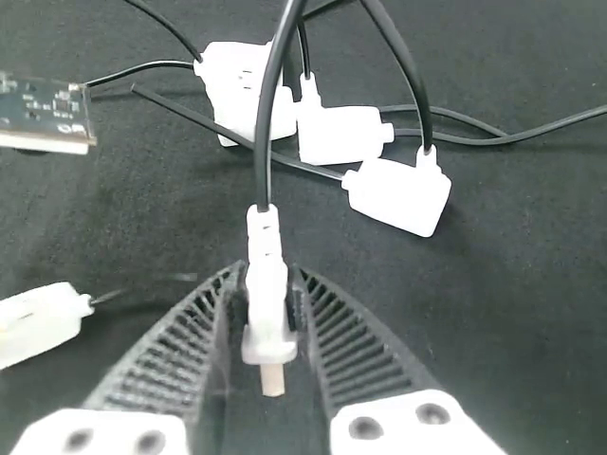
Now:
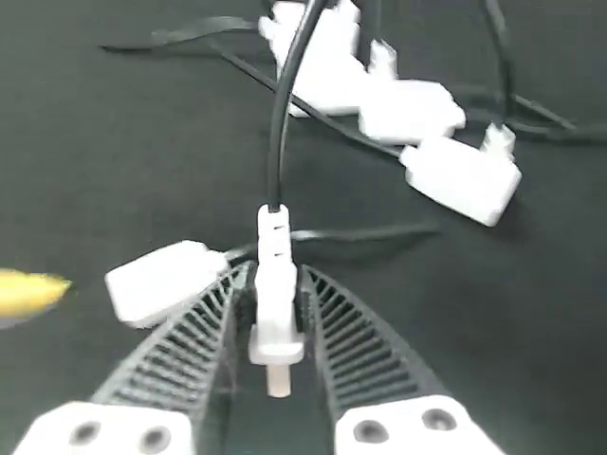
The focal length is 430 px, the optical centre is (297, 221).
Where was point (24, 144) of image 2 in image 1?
out of view
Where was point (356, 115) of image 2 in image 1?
[293, 143]
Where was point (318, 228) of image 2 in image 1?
hidden
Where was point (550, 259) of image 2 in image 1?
[487, 261]
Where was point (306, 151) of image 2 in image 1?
[249, 184]
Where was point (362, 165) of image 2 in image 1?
[304, 191]
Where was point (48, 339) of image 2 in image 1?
out of view
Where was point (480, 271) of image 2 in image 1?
[424, 281]
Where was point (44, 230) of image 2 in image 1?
out of view
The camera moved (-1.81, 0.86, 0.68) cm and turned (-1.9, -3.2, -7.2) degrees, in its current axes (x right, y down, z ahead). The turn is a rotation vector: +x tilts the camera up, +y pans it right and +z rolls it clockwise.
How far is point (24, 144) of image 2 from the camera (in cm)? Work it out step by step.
In image 1: out of view, so can't triangulate
Estimated depth ≈ 29.8 cm
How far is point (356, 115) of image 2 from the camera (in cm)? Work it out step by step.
In image 1: (293, 143)
Lens distortion: small
Corrected for the turn = (293, 143) rotated by (1.9, 3.2, 7.2) degrees = (328, 130)
Disparity in x = 328 - 356 = -28 px
Pixels from centre = 328 - 297 = 31 px
Depth = (focal length × move right - pixels from centre × move ahead) / disparity = (430 × (-1.81) - 31 × 0.68) / (-28) = (-778.3 - 21.08) / (-28) = -799.38 / (-28) = 28.5 cm
